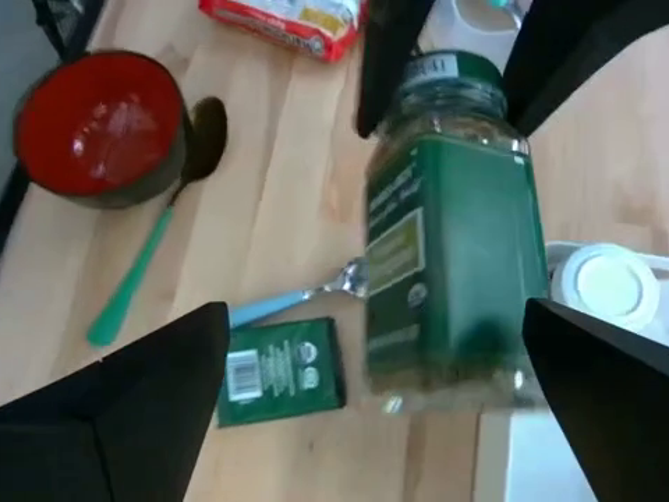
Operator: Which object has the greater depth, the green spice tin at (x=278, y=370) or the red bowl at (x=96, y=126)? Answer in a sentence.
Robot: The red bowl sits farther back.
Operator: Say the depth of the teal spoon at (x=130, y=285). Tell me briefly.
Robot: 33.4 centimeters or so.
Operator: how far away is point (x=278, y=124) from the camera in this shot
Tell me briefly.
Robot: 37.1 centimeters, roughly.
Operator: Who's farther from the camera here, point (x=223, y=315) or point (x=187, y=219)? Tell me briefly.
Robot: Farther: point (x=187, y=219)
